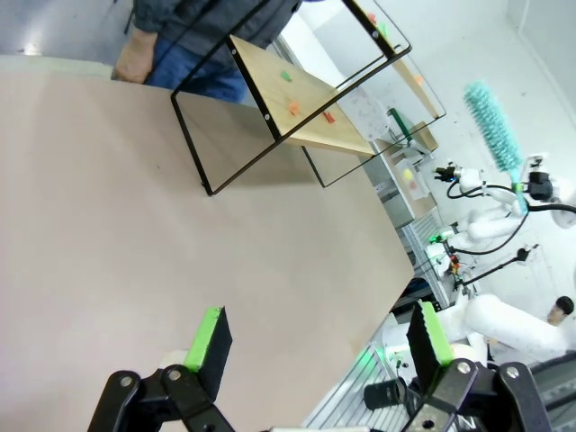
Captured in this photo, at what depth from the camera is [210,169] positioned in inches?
20.95

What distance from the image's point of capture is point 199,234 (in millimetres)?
453

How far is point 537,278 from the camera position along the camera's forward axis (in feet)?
9.43

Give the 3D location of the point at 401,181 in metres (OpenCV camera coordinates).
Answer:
(0.709, -0.247, 1.943)

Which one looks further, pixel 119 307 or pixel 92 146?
pixel 92 146

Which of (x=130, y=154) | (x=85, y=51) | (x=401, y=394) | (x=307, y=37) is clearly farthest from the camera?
(x=307, y=37)

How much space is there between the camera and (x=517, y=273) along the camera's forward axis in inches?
118.73

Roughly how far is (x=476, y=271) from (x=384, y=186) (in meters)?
1.45

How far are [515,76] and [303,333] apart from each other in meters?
3.84

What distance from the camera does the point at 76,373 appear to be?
0.792 ft

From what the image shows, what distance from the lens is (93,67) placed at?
1322 mm

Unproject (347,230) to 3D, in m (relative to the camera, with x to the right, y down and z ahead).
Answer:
(0.154, 0.025, 0.829)

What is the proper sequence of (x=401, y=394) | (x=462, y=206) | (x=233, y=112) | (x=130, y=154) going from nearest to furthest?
(x=130, y=154) < (x=233, y=112) < (x=401, y=394) < (x=462, y=206)

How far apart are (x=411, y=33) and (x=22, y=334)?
12.478 ft

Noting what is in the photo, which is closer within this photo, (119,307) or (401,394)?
(119,307)

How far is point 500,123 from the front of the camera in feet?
2.36

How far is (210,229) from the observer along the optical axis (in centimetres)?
47.2

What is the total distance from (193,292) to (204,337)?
29.6cm

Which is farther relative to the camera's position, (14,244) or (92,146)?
(92,146)

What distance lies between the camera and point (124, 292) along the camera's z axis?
32.6 cm

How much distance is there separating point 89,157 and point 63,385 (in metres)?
0.27

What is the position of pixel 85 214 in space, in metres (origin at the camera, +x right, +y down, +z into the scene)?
(-0.233, -0.007, 0.325)

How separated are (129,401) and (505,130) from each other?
94.8cm
